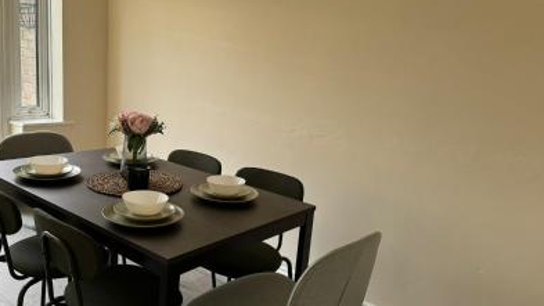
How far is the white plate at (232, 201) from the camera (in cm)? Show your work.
Opposite edges: (191, 193), (258, 196)
Physical size ≈ 26.8 cm
Apparent size = √((258 - 191)² + (196 - 193)²) = 67 px
Focal length ≈ 500 px
Depth = focal length × physical size / apparent size = 500 × 26.8 / 67 = 200.0 cm
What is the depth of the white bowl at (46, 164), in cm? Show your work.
Opposite edges: (28, 165), (68, 165)
Physical size ≈ 17.3 cm
Apparent size = 68 - 28 = 40 px
Depth = focal length × physical size / apparent size = 500 × 17.3 / 40 = 216.2 cm
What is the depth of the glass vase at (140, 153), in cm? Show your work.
Opposite edges: (124, 136), (124, 172)
Physical size ≈ 15.4 cm
Apparent size = 172 - 136 = 36 px
Depth = focal length × physical size / apparent size = 500 × 15.4 / 36 = 213.9 cm
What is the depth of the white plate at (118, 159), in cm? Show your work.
Opposite edges: (102, 157), (156, 161)
Physical size ≈ 27.5 cm
Apparent size = √((156 - 102)² + (161 - 157)²) = 54 px
Depth = focal length × physical size / apparent size = 500 × 27.5 / 54 = 254.6 cm
